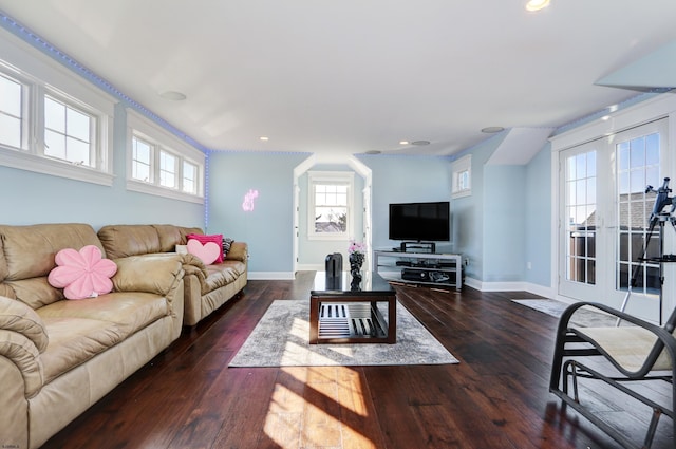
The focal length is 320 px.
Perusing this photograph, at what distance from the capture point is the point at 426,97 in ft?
11.3

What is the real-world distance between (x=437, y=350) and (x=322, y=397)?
1.14m

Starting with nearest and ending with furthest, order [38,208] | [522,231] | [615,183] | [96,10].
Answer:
[96,10], [38,208], [615,183], [522,231]

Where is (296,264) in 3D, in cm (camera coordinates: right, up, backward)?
(-89, -85, -675)

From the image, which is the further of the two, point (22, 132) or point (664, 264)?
point (664, 264)

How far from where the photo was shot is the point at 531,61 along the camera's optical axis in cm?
268

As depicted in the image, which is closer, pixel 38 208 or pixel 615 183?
pixel 38 208

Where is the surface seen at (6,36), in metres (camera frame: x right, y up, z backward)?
(-2.33, 1.32, -2.23)

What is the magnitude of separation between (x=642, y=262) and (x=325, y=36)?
155 inches

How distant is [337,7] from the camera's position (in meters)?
2.04

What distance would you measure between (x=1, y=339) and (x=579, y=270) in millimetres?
5374

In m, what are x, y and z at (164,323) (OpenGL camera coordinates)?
(-1.32, -0.75, -2.40)

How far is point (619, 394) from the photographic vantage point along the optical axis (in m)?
1.91

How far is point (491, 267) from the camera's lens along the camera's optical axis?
5105mm

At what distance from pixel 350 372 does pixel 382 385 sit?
10.3 inches

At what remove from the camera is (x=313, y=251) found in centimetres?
763

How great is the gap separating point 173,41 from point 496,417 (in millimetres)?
3290

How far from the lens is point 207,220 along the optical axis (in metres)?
5.88

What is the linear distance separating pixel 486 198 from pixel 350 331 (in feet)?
11.3

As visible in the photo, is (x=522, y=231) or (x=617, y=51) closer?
(x=617, y=51)

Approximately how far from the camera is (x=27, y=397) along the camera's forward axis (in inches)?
50.7

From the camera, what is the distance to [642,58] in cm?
264

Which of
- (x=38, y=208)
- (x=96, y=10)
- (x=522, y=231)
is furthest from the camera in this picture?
(x=522, y=231)
